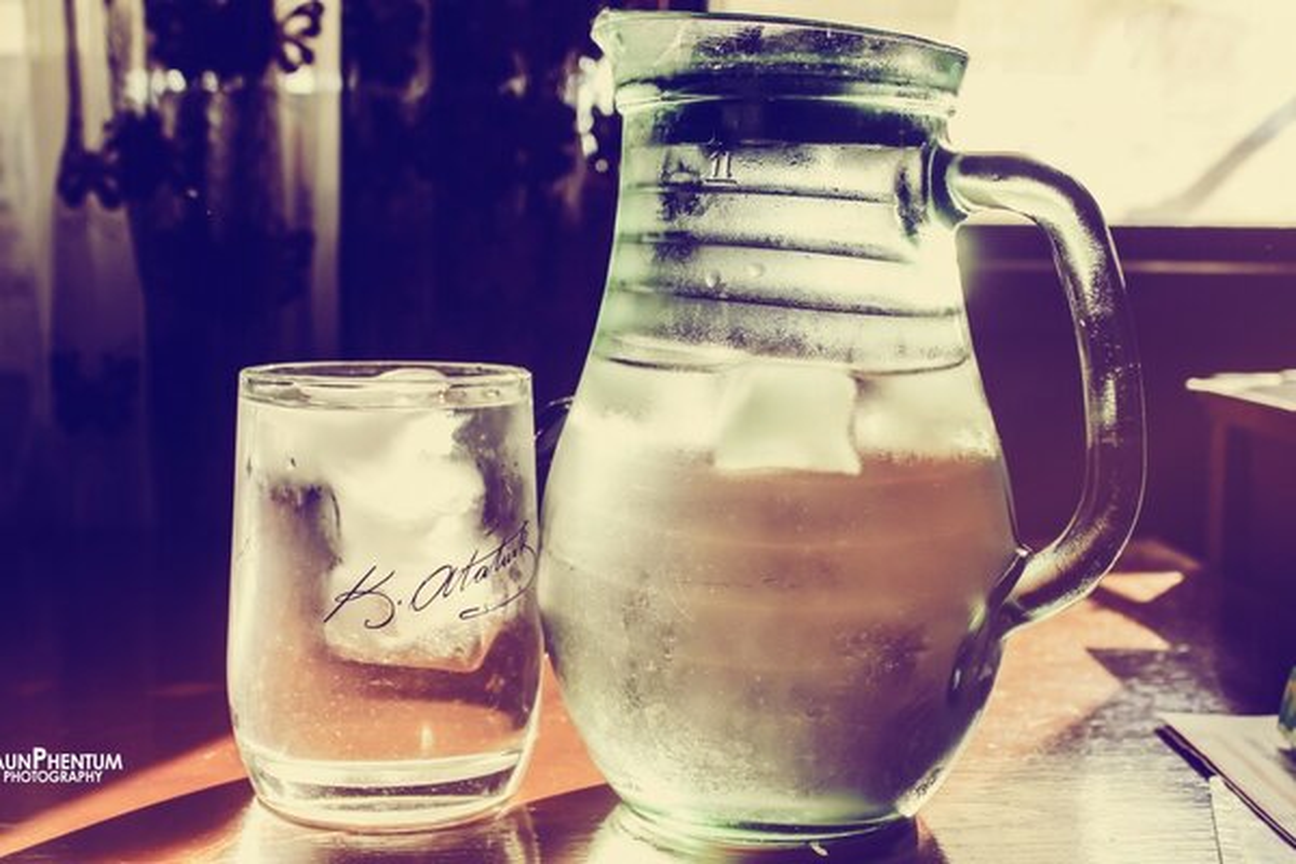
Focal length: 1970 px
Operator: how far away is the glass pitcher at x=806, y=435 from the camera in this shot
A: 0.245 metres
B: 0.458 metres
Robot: B
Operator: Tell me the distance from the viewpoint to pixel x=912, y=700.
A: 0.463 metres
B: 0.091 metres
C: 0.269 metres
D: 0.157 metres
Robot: A
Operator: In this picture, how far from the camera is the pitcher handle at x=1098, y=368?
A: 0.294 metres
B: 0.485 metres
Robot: B
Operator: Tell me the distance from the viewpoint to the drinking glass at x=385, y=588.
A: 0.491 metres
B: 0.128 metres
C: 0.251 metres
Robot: A
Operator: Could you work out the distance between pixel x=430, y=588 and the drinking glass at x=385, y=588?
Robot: 0.011 metres
